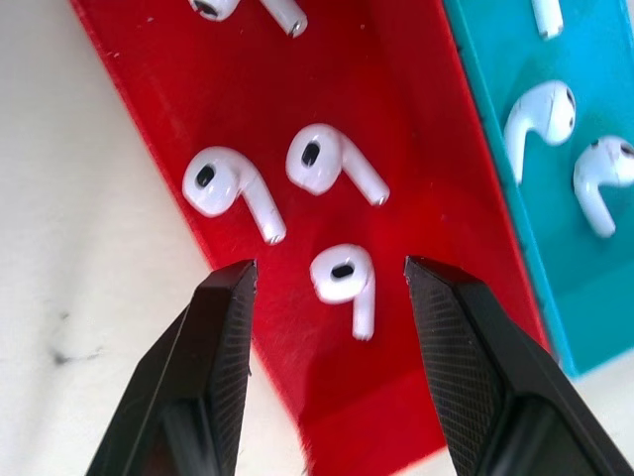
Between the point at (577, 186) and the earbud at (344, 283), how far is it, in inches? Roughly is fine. They're about 4 in apart.
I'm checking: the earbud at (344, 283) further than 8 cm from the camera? Yes.
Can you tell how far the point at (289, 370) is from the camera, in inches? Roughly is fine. Around 5 in.
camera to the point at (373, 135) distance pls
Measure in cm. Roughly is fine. About 13 cm.
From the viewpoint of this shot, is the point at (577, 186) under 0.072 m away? No.
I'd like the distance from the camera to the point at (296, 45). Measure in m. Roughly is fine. It's about 0.12 m away.
